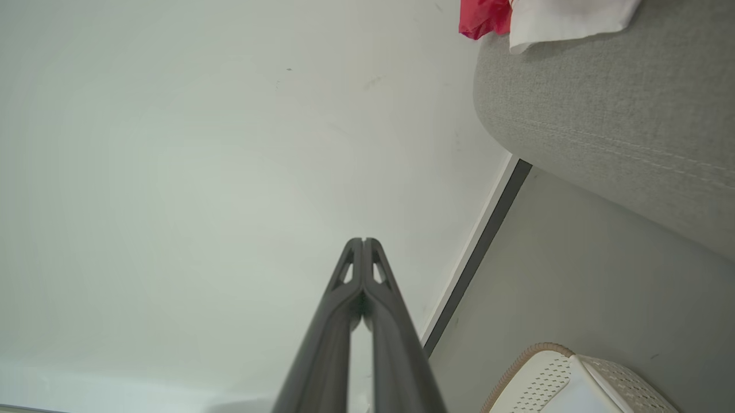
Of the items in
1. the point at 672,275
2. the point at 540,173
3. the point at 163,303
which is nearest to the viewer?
the point at 672,275

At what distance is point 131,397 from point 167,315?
0.459 meters

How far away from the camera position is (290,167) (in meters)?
0.632

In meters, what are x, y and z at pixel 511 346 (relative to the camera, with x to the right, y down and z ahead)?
(0.341, 0.274, 0.645)

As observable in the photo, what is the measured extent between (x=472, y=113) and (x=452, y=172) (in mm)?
134

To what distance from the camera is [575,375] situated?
411 millimetres

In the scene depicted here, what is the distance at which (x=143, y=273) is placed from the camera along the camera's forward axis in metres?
0.726

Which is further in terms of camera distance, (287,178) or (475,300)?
(475,300)

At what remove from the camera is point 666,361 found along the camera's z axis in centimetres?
36.4

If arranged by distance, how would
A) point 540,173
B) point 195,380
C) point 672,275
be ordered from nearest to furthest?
1. point 672,275
2. point 540,173
3. point 195,380

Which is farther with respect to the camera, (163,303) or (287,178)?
(163,303)

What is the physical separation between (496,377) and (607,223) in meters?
0.428

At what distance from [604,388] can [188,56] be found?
834 mm

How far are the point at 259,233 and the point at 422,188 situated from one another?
1.374 feet

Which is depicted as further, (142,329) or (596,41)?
(142,329)

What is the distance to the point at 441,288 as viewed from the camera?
2.696 ft

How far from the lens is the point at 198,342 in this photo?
854 millimetres

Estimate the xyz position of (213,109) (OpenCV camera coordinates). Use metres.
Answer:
(-0.313, -0.248, 0.566)

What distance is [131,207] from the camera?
0.642 metres

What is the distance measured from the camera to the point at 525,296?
638 millimetres

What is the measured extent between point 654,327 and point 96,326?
129.3 centimetres

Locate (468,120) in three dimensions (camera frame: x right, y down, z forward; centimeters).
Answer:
(22.5, -24.1, 61.2)

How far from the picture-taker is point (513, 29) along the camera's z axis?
237mm
